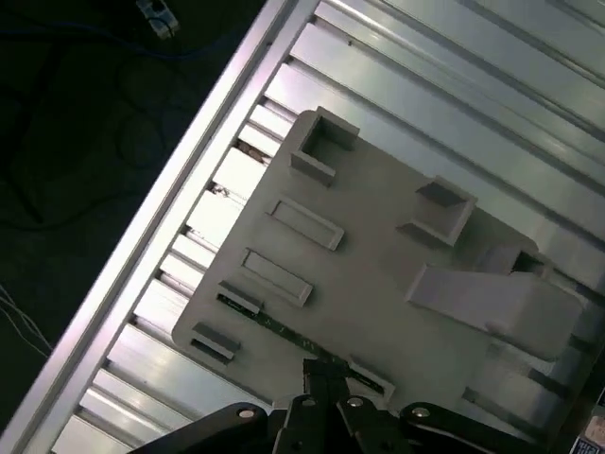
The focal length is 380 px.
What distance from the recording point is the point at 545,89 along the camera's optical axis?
30.5 cm

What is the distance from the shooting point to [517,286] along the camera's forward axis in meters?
0.15

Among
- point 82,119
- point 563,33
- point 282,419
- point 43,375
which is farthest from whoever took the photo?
point 82,119

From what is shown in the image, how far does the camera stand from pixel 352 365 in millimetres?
267

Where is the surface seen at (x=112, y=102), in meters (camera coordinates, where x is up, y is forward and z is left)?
(0.389, 1.112, 0.563)

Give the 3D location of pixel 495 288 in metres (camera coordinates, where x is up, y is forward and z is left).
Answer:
(-0.026, 0.169, -0.088)

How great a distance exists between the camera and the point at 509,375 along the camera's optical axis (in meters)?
0.29

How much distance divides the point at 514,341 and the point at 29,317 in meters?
1.30

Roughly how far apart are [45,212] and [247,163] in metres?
1.07

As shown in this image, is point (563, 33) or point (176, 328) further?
point (563, 33)

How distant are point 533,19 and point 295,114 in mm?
214

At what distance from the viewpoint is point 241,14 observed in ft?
3.74

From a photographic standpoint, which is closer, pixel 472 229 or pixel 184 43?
pixel 472 229

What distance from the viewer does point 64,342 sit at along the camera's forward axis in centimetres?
28.4

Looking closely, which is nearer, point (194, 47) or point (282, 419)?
point (282, 419)

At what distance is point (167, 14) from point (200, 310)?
3.748 ft

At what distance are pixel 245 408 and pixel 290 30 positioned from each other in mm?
288

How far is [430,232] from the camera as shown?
0.25 m

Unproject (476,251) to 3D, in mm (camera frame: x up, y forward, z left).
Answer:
(-14, 290, -137)

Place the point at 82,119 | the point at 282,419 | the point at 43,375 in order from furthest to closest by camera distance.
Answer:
the point at 82,119 > the point at 43,375 > the point at 282,419

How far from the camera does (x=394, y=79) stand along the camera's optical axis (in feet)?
0.99

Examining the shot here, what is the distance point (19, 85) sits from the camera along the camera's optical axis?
1099mm

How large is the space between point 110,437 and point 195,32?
1155mm
